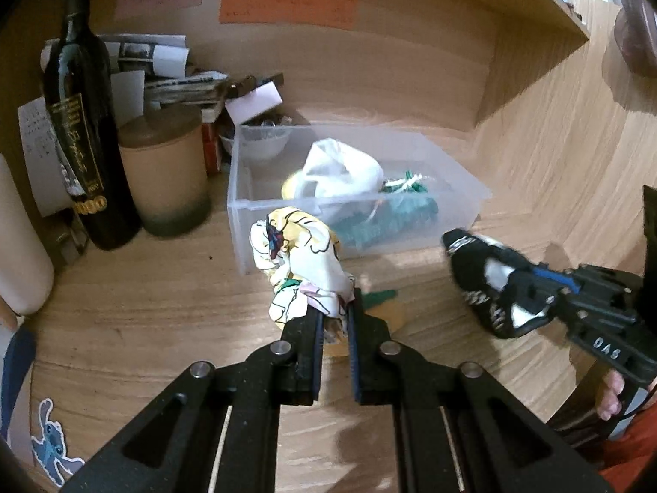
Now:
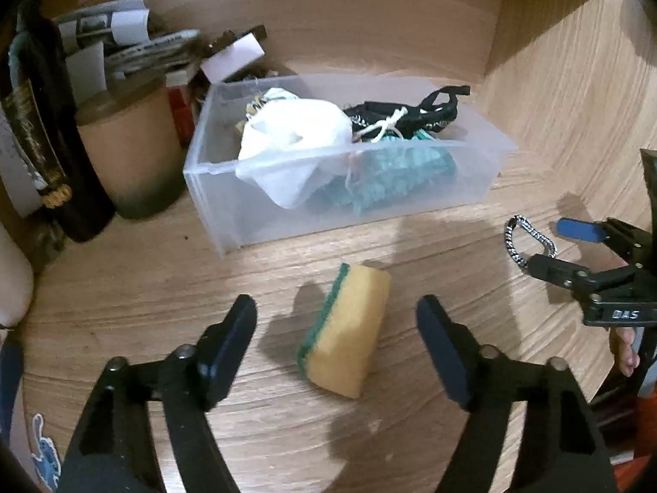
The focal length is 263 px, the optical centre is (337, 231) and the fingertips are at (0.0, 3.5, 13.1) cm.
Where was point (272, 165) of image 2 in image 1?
[309, 206]
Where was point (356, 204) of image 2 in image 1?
[358, 240]
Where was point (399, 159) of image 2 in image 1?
[401, 206]
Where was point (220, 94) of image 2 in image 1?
[243, 136]
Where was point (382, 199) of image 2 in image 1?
[377, 236]
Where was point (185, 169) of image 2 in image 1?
[228, 203]
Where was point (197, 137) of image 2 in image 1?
[233, 175]
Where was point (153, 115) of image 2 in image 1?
[192, 149]
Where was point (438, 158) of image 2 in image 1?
[426, 204]
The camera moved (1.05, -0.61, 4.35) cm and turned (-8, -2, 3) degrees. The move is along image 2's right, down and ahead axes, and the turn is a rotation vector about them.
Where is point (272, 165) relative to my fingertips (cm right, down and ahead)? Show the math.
Match in image 1: (309, 206)
Lens distortion: too large to triangulate
Estimated depth ~ 13.1 cm
Right of the camera ~ -3.4 cm
Down from the camera ~ -3.4 cm
Offset = (right, down, depth) - fingertips = (-3.4, -3.4, 13.1) - (0.0, 3.5, 13.1) = (-3.4, -6.9, 0.0) cm
Would the fingertips close on that exact spot? no
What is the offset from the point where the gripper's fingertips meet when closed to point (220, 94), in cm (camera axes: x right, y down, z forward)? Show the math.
Match in image 1: (243, 136)
Lens distortion: too large to triangulate
Estimated depth ~ 21.2 cm
Right of the camera ~ -11.3 cm
Down from the camera ~ -13.3 cm
Offset = (right, down, depth) - fingertips = (-11.3, -13.3, 21.2) - (0.0, 3.5, 13.1) = (-11.3, -16.8, 8.1) cm
Would the fingertips close on that exact spot? no
